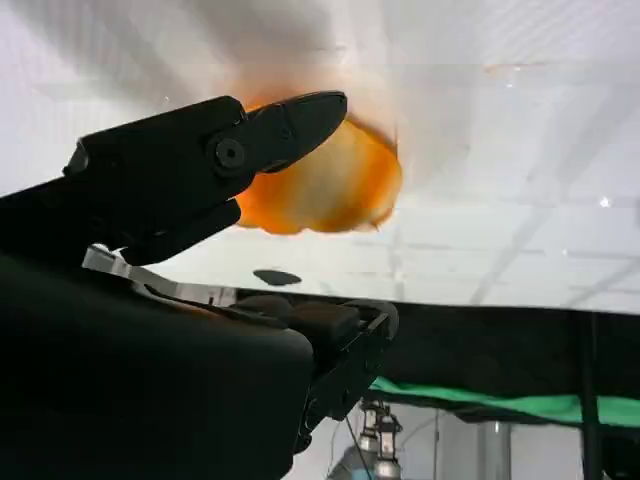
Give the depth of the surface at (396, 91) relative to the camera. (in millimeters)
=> ~155mm.
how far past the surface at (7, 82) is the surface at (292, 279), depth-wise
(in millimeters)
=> ~310mm.
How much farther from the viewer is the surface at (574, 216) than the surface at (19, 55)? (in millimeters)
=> ~62mm.
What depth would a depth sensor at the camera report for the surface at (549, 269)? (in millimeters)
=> ~324mm.
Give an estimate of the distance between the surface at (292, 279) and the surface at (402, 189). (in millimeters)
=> ~290mm.
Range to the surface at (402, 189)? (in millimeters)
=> ~230mm.
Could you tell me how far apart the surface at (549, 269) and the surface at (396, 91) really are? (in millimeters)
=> ~247mm.
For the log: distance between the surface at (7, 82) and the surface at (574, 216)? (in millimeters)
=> ~310mm.
